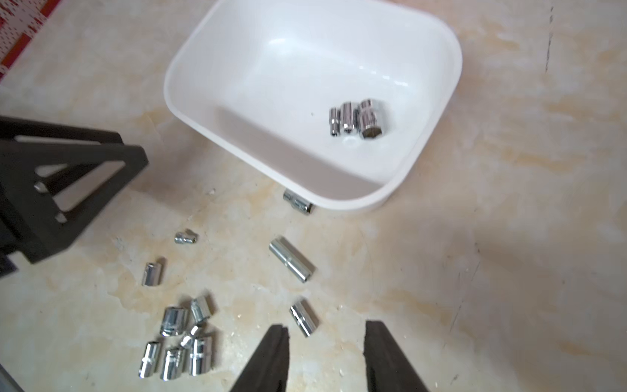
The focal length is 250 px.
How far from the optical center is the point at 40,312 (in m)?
0.29

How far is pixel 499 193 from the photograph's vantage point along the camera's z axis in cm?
20.6

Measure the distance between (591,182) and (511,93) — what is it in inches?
3.74

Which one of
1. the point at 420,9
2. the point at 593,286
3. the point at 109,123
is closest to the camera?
the point at 593,286

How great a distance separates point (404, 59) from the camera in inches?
9.15

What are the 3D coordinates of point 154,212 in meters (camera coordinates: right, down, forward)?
(-0.180, 0.018, 0.290)

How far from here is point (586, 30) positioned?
0.23 m

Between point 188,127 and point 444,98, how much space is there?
284 millimetres

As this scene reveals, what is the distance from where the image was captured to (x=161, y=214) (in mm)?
287

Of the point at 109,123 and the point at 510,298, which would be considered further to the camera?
the point at 109,123

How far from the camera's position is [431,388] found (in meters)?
0.18

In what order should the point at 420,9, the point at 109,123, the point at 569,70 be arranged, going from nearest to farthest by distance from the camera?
the point at 569,70 → the point at 420,9 → the point at 109,123

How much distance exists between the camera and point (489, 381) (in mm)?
172

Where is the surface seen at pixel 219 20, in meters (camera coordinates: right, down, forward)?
(-0.097, -0.171, 0.268)

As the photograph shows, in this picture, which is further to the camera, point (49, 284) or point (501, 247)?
point (49, 284)

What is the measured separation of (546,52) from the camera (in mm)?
232

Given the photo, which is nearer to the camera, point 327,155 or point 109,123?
point 327,155

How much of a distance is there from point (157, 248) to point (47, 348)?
147 mm

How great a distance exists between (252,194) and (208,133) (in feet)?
0.24

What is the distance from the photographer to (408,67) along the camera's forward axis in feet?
0.77

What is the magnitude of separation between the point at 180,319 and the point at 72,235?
0.11 m

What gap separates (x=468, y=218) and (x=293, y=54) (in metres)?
0.25

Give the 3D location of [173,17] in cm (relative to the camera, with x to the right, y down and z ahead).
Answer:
(-21.1, -25.2, 39.2)
